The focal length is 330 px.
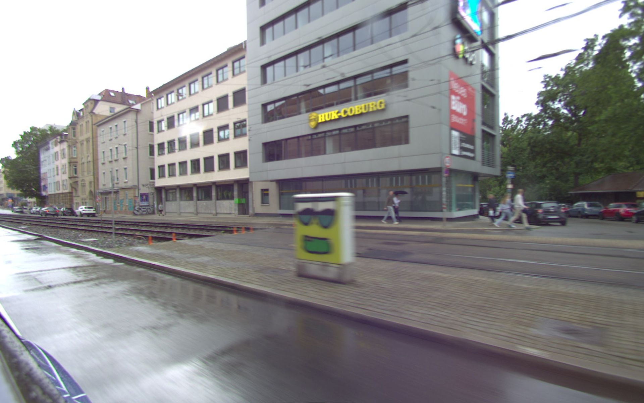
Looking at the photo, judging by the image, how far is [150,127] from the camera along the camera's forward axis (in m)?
52.0

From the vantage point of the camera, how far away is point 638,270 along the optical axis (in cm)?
553

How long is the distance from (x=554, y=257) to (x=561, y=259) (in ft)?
0.83

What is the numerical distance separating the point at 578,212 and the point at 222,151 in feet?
117

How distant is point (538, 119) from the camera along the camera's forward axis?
43822 millimetres

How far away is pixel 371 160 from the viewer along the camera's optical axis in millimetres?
20068

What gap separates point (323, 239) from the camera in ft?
33.9

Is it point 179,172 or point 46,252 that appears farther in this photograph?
point 179,172

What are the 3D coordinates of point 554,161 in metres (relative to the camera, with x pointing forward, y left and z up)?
(42.23, -29.95, 4.75)

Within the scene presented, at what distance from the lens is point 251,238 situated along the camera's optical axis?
11.2 m

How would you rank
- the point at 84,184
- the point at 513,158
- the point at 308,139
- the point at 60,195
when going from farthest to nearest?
the point at 60,195, the point at 84,184, the point at 513,158, the point at 308,139

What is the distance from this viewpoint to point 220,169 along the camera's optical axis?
3589 cm

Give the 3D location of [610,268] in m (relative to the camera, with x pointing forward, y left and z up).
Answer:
(5.79, -5.08, -1.14)

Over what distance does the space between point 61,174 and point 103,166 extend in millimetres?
27765

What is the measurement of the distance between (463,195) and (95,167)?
2414 inches

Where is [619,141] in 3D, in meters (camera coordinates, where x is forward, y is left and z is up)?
(28.57, -25.86, 4.86)

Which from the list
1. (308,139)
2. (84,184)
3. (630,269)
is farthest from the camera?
(84,184)

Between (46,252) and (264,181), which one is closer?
(46,252)

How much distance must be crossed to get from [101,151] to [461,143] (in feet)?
188

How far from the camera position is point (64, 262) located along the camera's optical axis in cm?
788

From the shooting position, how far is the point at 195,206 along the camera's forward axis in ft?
129

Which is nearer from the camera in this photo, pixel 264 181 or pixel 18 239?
pixel 18 239

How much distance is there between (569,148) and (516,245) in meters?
40.2
